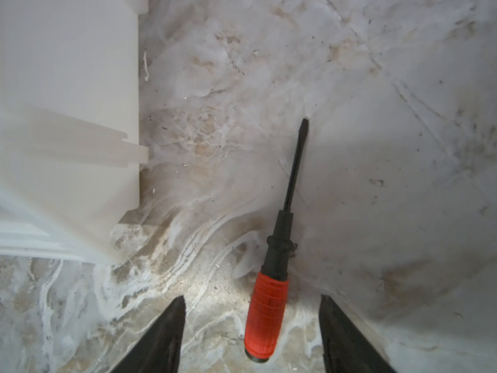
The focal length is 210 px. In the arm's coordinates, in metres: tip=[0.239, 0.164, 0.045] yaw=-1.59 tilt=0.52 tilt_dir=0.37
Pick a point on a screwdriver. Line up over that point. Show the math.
Screwdriver: at (268, 298)
Going straight down, the gripper lands at: (261, 291)
Error right in the image ≈ 0.004 m
Error up in the image ≈ -0.003 m
Image right, in the arm's axes = (cos(yaw), sin(yaw)) = (cos(-1.59), sin(-1.59)) = (-0.019, -1.000)
Image up, in the arm's axes = (-sin(yaw), cos(yaw)) = (1.000, -0.019)
Move = error right · image right + error up · image up = 0.004 · (-0.019, -1.000) + (-0.003) · (1.000, -0.019) = (-0.003, -0.004) m
New position = tip + move = (0.239, 0.164) + (-0.003, -0.004) = (0.236, 0.160) m
Length of the move = √((-0.003)² + (-0.004)²) = 0.005 m
Lined up before moving (within 0.02 m)? 0.005 < 0.02, so yes
